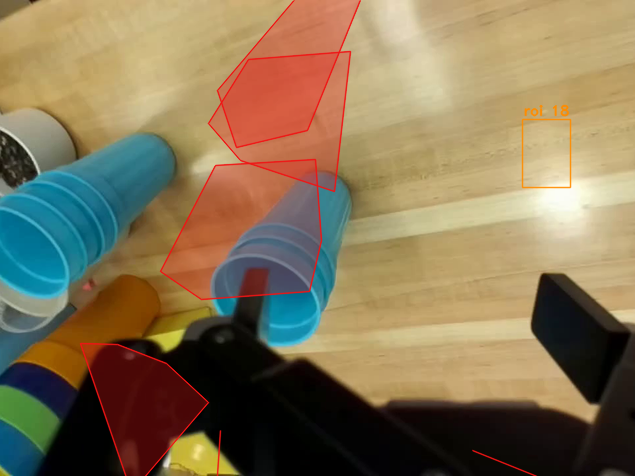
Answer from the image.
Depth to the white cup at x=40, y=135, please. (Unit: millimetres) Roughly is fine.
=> Around 451 millimetres
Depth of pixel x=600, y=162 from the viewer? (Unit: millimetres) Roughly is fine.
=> Around 360 millimetres
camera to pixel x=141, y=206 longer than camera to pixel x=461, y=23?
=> Yes
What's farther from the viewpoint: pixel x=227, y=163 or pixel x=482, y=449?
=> Pixel x=227, y=163
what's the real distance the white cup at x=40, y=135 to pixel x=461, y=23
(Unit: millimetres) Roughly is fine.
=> Around 378 millimetres
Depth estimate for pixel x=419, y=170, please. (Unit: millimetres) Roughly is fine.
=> Around 402 millimetres
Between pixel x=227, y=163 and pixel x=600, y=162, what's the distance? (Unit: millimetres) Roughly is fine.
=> Around 307 millimetres
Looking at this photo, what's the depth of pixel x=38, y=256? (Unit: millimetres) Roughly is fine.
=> Around 374 millimetres
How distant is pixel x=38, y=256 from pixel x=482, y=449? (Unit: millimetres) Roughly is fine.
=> Around 380 millimetres
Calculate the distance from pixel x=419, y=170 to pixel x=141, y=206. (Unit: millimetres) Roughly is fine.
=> Around 238 millimetres
